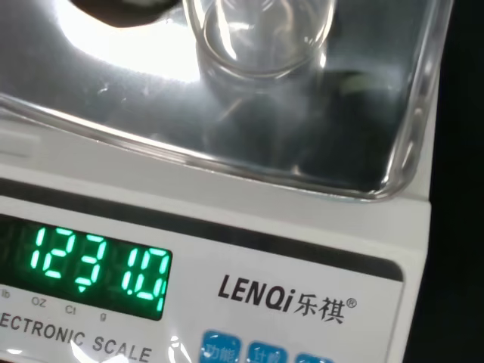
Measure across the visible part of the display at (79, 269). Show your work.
Physical span ≈ 2.5 cm
Edge pixels: (73, 300), (88, 233)
Span in the image = √((88 − 73)² + (300 − 233)²) = 69 px
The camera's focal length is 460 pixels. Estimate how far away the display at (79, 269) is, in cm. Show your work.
Distance from the camera = focal length × physical span ÷ span in the image = 460 × 2.5 ÷ 69 = 16.7 cm
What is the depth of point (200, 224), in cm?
15.8
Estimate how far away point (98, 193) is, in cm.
16.2
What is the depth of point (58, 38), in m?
0.165
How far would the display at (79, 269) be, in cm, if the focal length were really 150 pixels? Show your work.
Distance from the camera = focal length × physical span ÷ span in the image = 150 × 2.5 ÷ 69 = 5.4 cm
